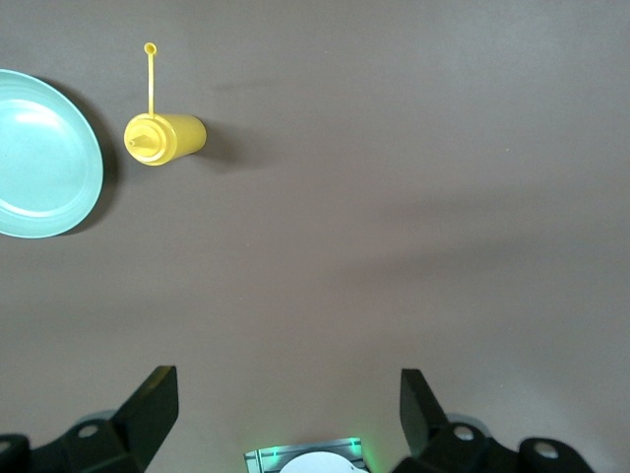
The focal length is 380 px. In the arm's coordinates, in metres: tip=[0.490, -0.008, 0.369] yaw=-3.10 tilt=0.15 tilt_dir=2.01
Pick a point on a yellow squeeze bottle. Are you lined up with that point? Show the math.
Yellow squeeze bottle: at (156, 138)
Going straight down, the gripper lands at: (290, 212)
Offset right in the image: about -0.119 m
Offset up in the image: about 0.102 m
Image right, in the arm's axes = (cos(yaw), sin(yaw)) = (cos(-3.10), sin(-3.10)) = (-0.999, -0.042)
Image up, in the arm's axes = (-sin(yaw), cos(yaw)) = (0.042, -0.999)
Move = offset right * image right + offset up * image up = -0.119 * (-0.999, -0.042) + 0.102 * (0.042, -0.999) = (0.123, -0.097) m
Goal = tip + move = (0.490, -0.008) + (0.123, -0.097) = (0.613, -0.105) m
Distance to move = sqrt(0.123^2 + (-0.097)^2) = 0.157 m
Lined up (within 0.02 m)? 0.157 >= 0.02, so no
